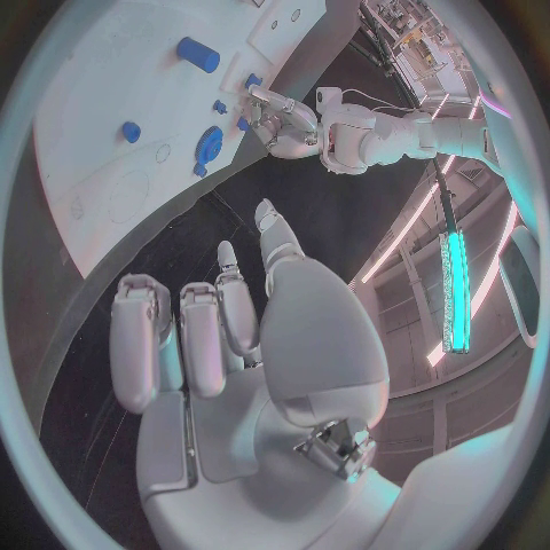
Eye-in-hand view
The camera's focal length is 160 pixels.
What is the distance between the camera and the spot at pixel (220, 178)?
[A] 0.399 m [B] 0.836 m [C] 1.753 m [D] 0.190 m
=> A
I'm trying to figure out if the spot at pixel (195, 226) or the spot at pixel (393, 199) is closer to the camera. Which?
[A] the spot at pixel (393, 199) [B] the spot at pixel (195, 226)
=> B
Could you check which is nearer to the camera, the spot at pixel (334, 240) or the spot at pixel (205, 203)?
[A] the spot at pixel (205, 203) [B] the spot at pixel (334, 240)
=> A
